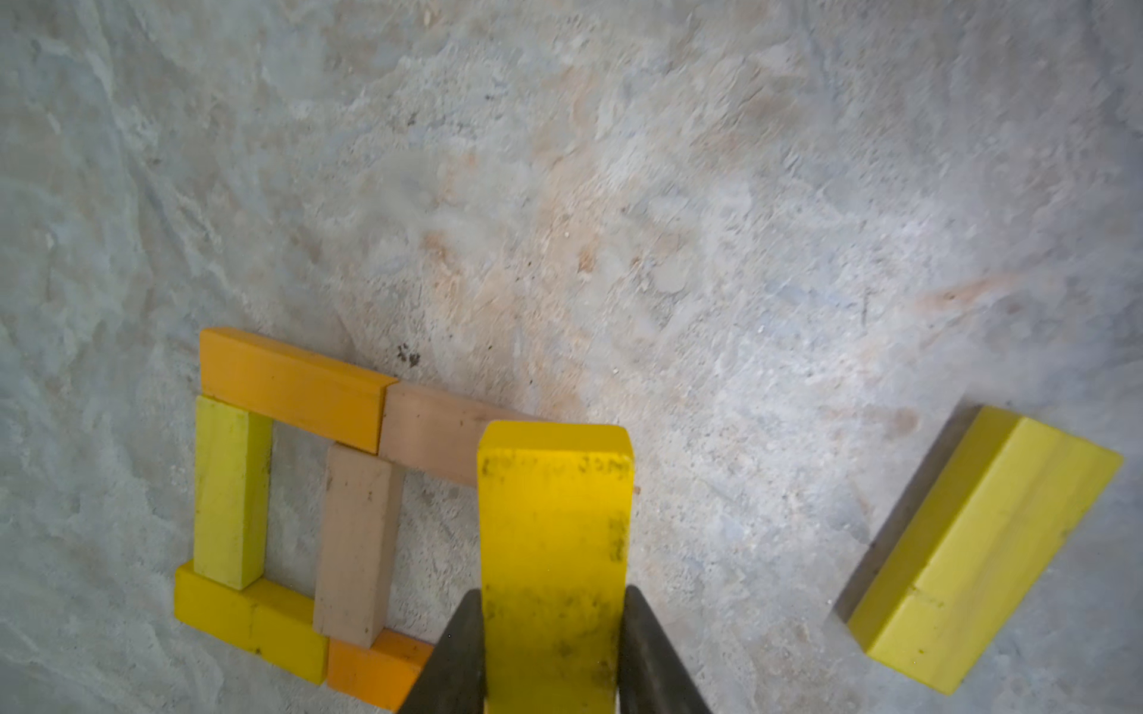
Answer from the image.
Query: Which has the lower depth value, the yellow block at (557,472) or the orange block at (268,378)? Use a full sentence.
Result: From the camera's viewpoint, the closer of the yellow block at (557,472) and the orange block at (268,378) is the yellow block.
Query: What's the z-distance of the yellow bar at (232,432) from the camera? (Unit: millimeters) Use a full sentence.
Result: Looking through the camera, the yellow bar at (232,432) is about 179 mm away.
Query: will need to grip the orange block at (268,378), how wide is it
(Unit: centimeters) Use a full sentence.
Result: A grasp on the orange block at (268,378) requires a jaw opening of about 3.1 cm.
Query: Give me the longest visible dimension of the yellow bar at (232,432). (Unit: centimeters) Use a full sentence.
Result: In the real world, the longest dimension of the yellow bar at (232,432) is about 8.5 cm.
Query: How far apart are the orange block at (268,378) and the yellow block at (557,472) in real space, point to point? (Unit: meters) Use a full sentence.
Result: As the crow flies, the orange block at (268,378) to the yellow block at (557,472) is 0.156 m.
